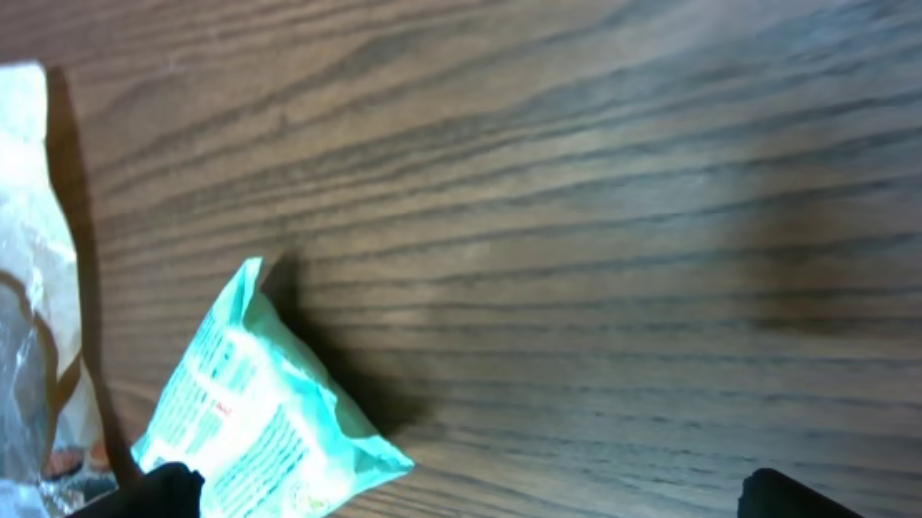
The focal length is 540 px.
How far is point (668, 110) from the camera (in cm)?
11.9
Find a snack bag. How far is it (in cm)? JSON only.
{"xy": [32, 460], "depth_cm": 22.1}
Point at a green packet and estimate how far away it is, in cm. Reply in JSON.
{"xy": [258, 422], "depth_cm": 16.3}
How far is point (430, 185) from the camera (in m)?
0.149
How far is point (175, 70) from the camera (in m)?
0.178
